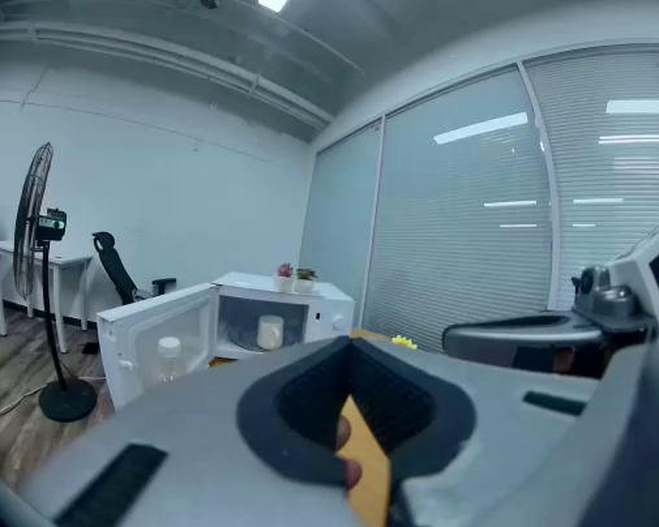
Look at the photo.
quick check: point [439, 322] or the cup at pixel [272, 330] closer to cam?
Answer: the cup at pixel [272, 330]
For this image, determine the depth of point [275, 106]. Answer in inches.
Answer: 72.0 in
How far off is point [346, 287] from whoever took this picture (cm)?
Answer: 159.8 cm
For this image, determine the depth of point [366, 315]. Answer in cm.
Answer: 138.8 cm
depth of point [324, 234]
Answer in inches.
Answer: 76.2 in
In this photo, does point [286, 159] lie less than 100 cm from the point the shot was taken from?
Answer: no
